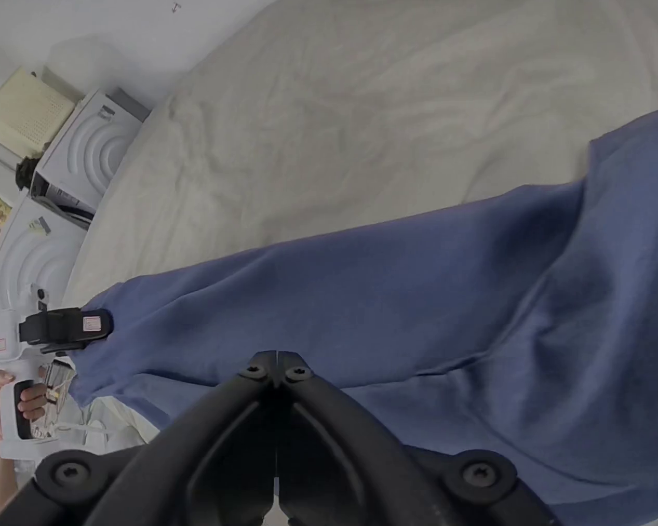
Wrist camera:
### How far away does pixel column 367, row 183 sit from the point where this was shot?
A) 144 mm B) 102 mm C) 284 mm D) 202 mm
D

### Say the depth of pixel column 29, row 161.
A) 1602 mm B) 858 mm
B

### please estimate depth for pixel column 67, row 198
A) 2260 mm B) 885 mm C) 1414 mm D) 3612 mm
B

### Determine whether pixel column 280, row 456 or pixel column 394, row 219 is closer to the camera.
A) pixel column 280, row 456 B) pixel column 394, row 219
A

